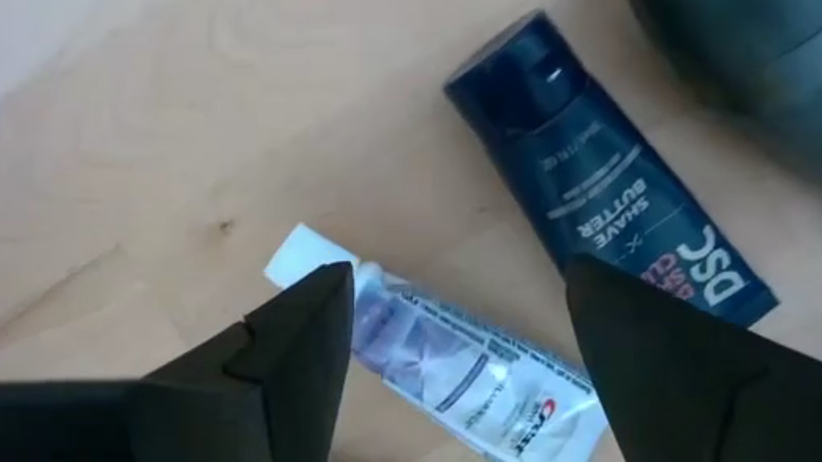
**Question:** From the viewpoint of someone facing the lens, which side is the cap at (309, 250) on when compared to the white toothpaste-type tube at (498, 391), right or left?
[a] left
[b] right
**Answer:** [b]

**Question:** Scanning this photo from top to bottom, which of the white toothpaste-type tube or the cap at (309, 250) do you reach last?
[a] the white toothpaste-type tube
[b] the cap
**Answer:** [a]

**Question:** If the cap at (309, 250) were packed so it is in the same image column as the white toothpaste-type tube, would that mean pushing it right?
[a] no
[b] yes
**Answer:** [b]

